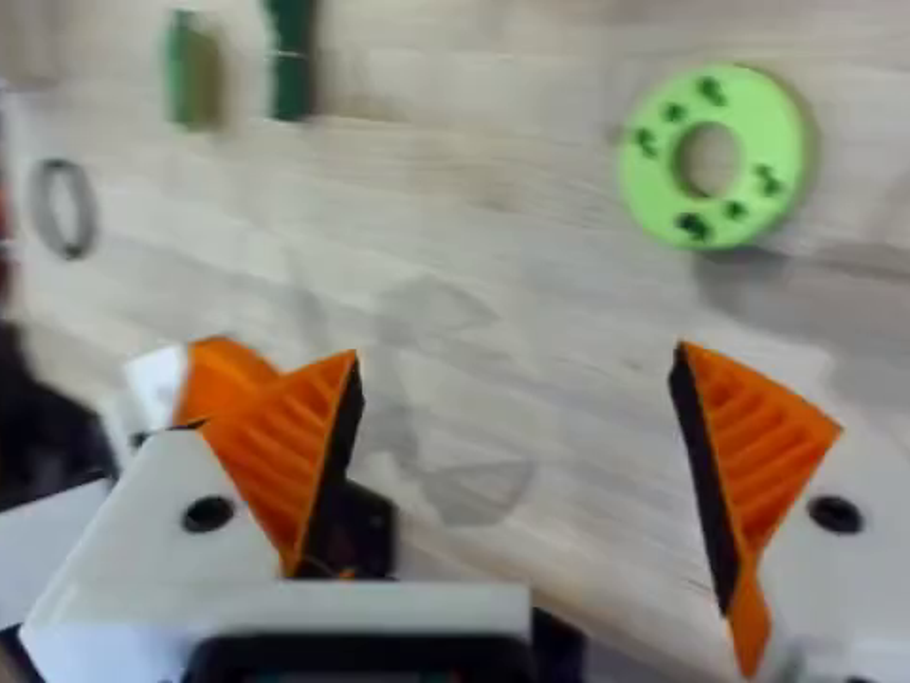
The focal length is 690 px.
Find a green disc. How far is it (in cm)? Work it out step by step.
Location: (725, 93)
Edges: (620, 157), (808, 157)
Span in pixels = 808 - 620 = 188 px
Actual span ≈ 9.0 cm
Depth = focal length · actual span / span in pixels = 690 · 9.0 / 188 = 33.0 cm
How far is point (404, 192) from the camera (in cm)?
47.6
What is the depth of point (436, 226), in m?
0.465
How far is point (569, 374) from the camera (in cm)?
43.0
